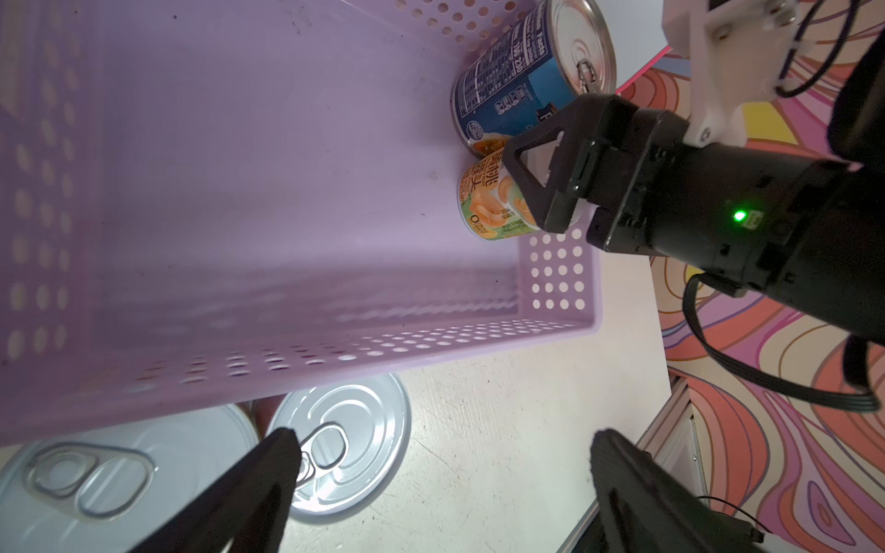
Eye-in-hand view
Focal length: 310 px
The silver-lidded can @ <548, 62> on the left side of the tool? no
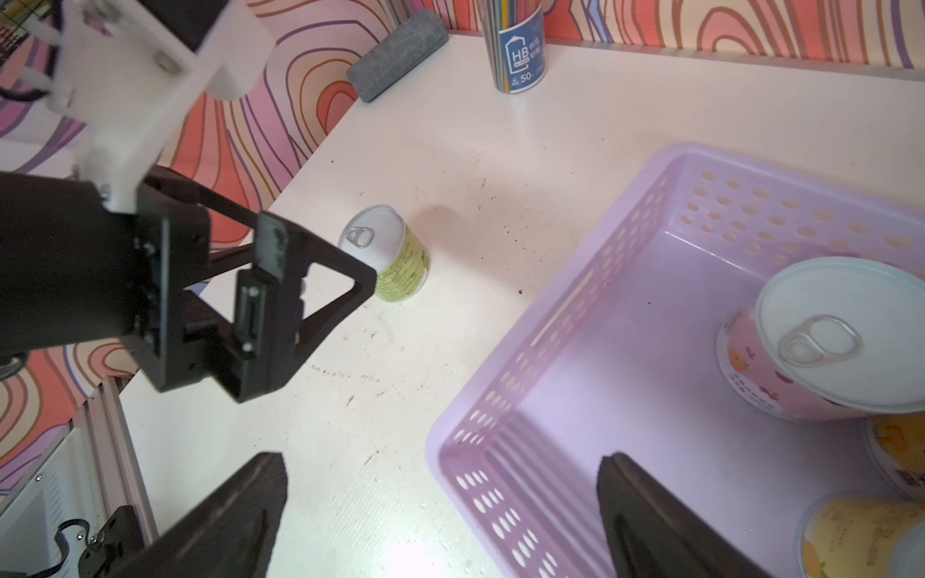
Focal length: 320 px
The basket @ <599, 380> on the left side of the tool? no
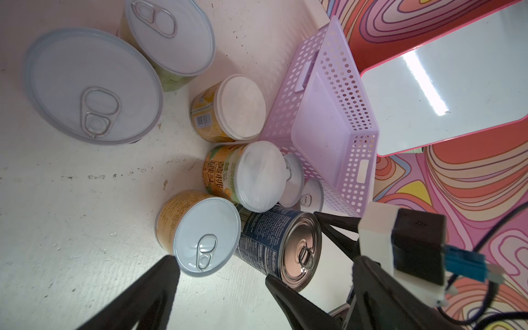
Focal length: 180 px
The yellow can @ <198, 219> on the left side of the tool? yes
